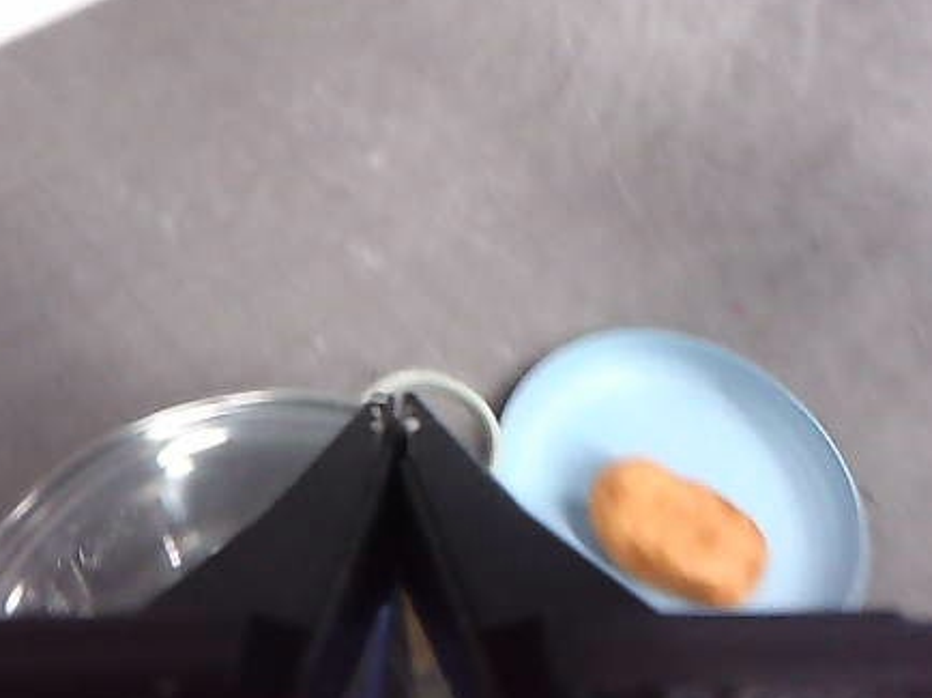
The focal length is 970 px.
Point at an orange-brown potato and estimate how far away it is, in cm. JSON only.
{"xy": [677, 529], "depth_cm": 49.0}
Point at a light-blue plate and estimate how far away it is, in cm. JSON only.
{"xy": [765, 424], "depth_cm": 58.1}
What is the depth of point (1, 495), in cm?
54.1
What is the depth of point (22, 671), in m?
0.05
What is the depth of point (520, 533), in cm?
9.1
